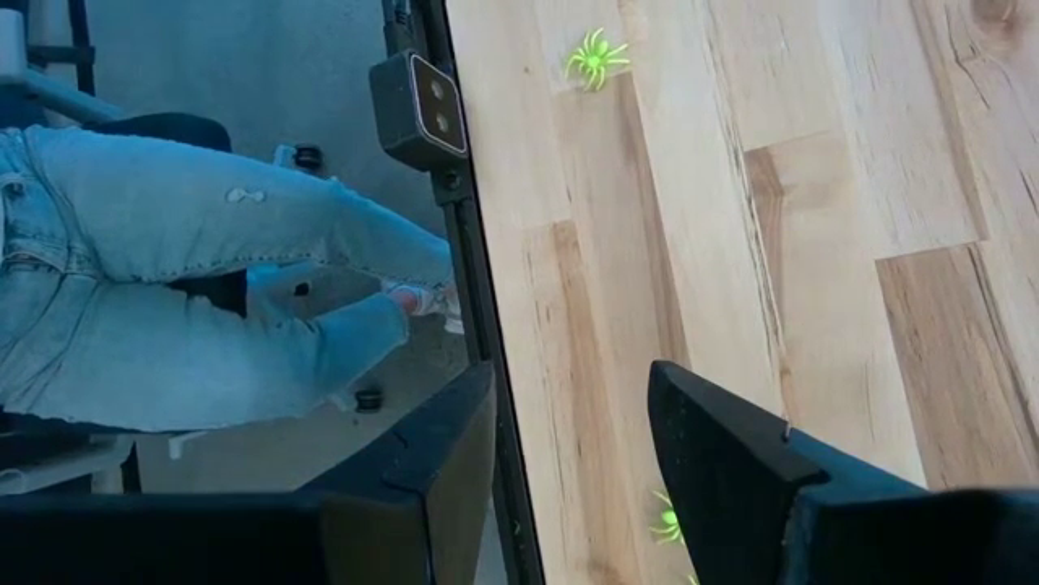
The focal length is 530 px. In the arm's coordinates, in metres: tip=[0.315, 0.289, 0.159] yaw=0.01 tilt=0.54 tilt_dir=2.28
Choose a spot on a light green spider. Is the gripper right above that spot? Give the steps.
Light green spider: pixel (593, 57)
Where the gripper would land: (669, 344)
Error right in the picture ≈ -0.037 m
Error up in the picture ≈ 0.150 m
Picture right, in the arm's axes = (cos(yaw), sin(yaw)) = (cos(0.01), sin(0.01)) = (1.000, 0.010)
Picture up, in the arm's axes = (-sin(yaw), cos(yaw)) = (-0.010, 1.000)
Move = error right × picture right + error up × picture up = -0.037 × (1.000, 0.010) + 0.150 × (-0.010, 1.000) = (-0.038, 0.150) m
New position = tip + move = (0.315, 0.289) + (-0.038, 0.150) = (0.277, 0.439) m
Length of the move = √((-0.038)² + 0.150²) = 0.155 m
Lined up (within 0.02 m)? 0.155 ≥ 0.02, so no
